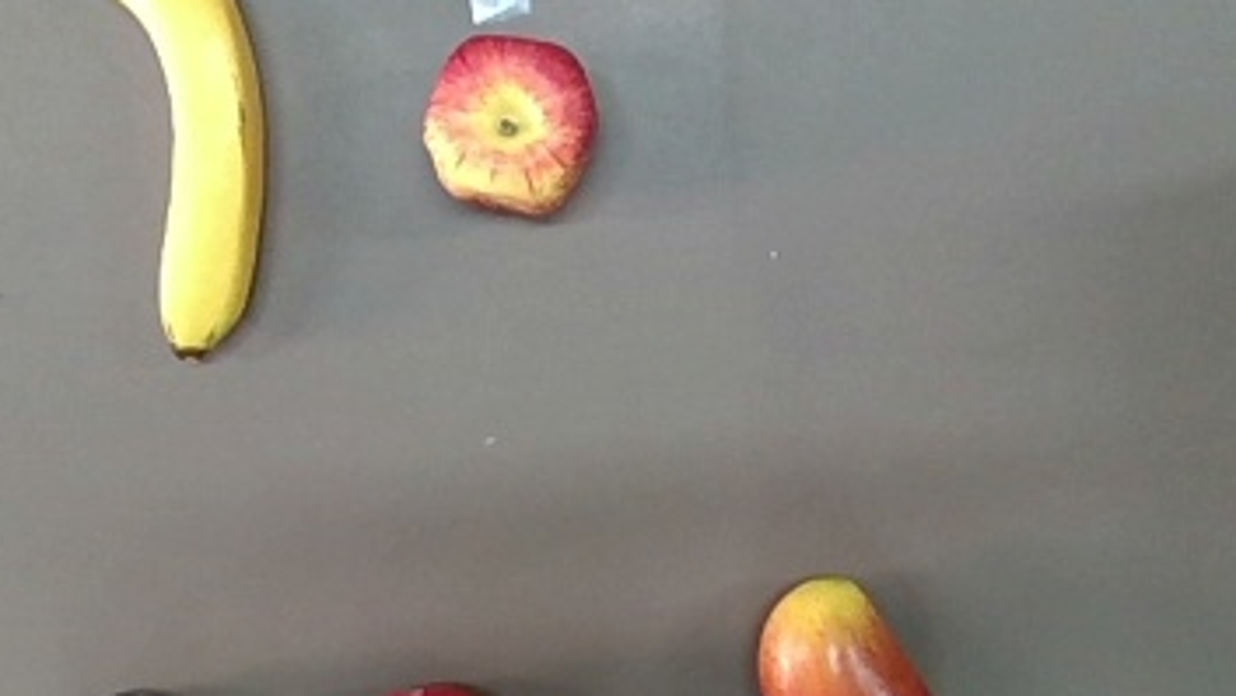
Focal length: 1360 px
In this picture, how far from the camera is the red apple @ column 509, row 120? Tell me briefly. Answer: Somewhere near 51.6 centimetres.
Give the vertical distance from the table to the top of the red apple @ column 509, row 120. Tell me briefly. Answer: Its top is 5.3 centimetres up.
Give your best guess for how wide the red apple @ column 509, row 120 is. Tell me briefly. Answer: My estimate is 6.6 centimetres.
